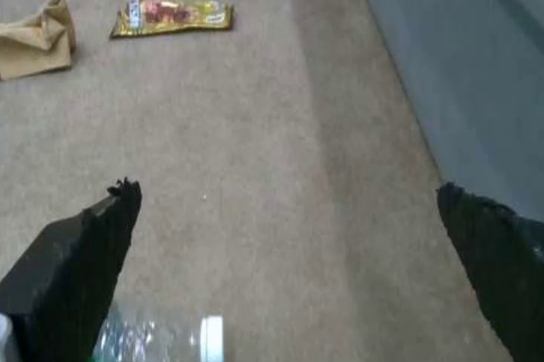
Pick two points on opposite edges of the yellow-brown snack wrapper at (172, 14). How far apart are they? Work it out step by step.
Real span ≈ 20.0 cm
Edges: (116, 19), (232, 9)
Span in pixels = √((232 − 116)² + (19 − 9)²) = 116 px
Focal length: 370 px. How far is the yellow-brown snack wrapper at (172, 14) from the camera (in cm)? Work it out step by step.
Depth = focal length × real span / span in pixels = 370 × 20.0 / 116 = 63.8 cm
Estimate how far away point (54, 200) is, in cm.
42.9
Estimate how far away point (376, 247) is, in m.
0.366
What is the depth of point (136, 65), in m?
0.562
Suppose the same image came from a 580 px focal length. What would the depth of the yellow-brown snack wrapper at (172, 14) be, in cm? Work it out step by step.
Depth = focal length × real span / span in pixels = 580 × 20.0 / 116 = 100.0 cm
